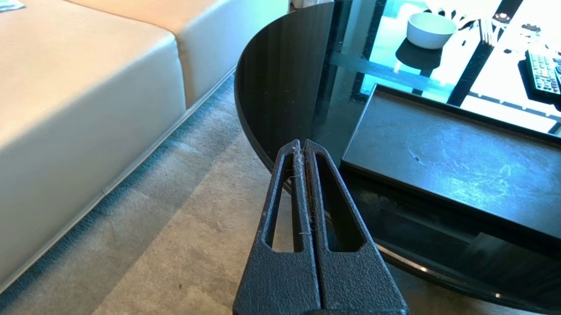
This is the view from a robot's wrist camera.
Q1. Check whether the distance from the camera to the surface at (178, 308) is below 40 cm.
A1. no

Q2. the camera and the surface at (14, 249) less than 47 cm apart?
A2. no

Q3. At what distance from the camera does the surface at (13, 165) appear? (in centimetres)
A3. 56.1

Q4. Which object has the greater depth, the surface at (140, 56) or the surface at (48, 140)?
A4. surface at (140, 56)

Q5. closer to camera: the surface at (137, 100) or the surface at (427, 164)?
A5. surface at (427, 164)

Q6. I want to know how far the surface at (427, 164) is from the surface at (13, 165). (in centimetres)
A6. 70.6

